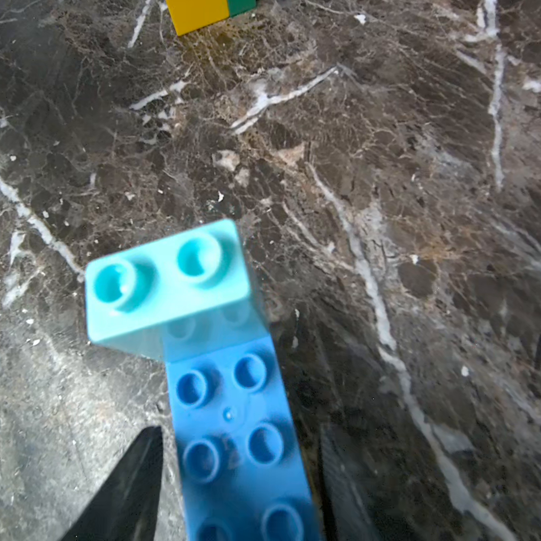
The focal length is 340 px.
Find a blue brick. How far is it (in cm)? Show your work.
Location: (247, 494)
Edges: (179, 465), (295, 436)
Apparent size = sqrt((295 - 179)^2 + (465 - 436)^2) = 120 px
Actual size ≈ 2.8 cm
Distance = focal length * actual size / apparent size = 340 * 2.8 / 120 = 7.9 cm
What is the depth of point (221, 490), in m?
0.078
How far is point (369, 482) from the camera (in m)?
0.127
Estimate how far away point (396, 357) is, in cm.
14.0
